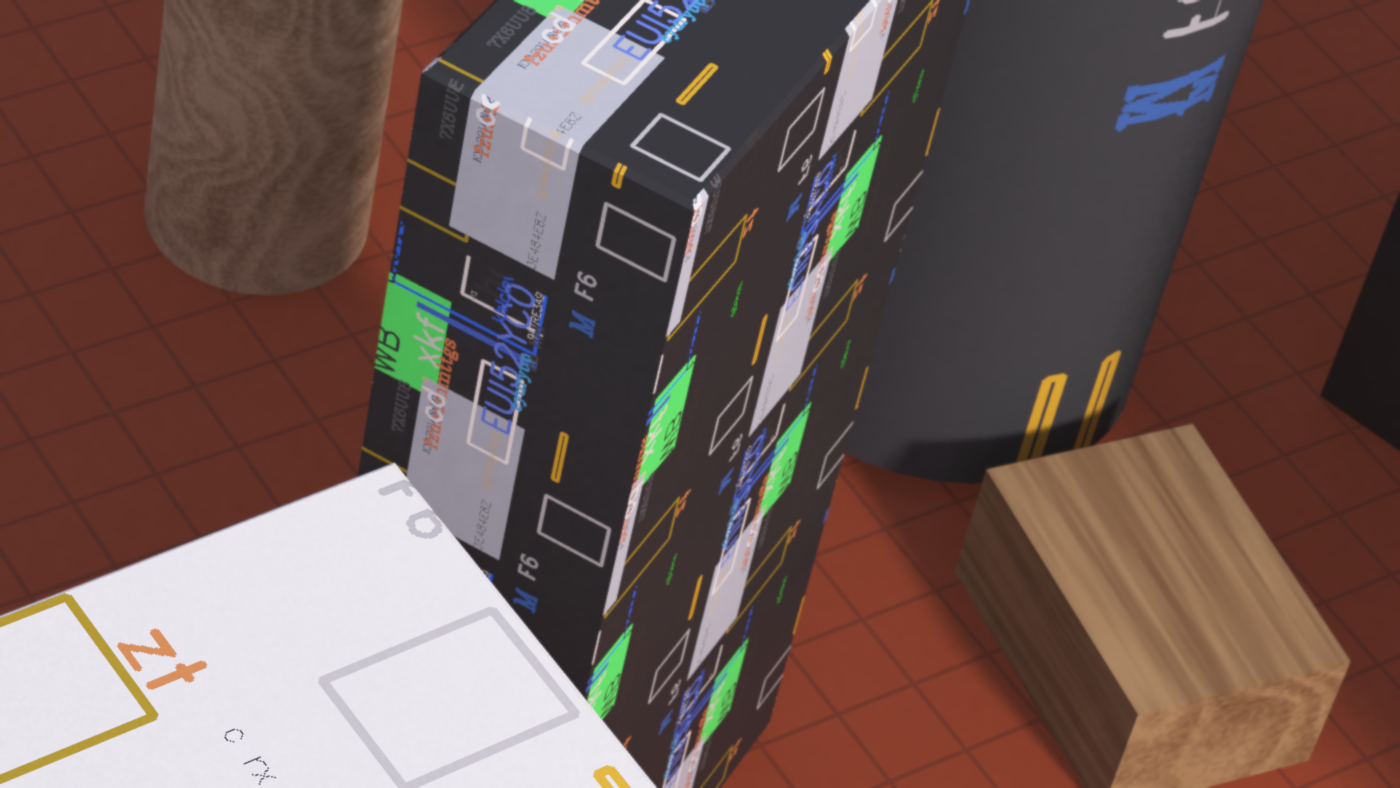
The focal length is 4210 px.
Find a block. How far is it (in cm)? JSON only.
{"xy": [1149, 614], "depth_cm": 67.2}
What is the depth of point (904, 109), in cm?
56.3
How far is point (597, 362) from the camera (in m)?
0.516
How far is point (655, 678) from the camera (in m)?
0.587
